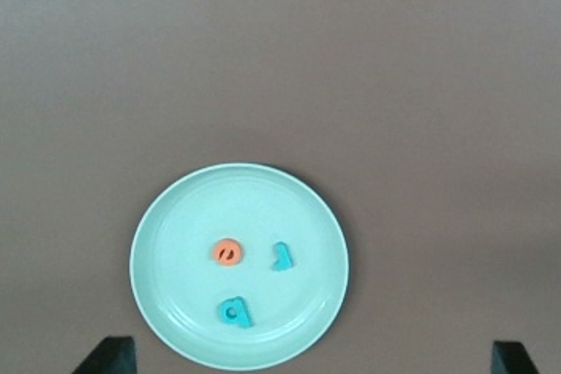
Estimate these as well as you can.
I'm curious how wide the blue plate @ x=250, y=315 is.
19.8 centimetres.

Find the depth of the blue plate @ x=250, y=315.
57.7 centimetres.

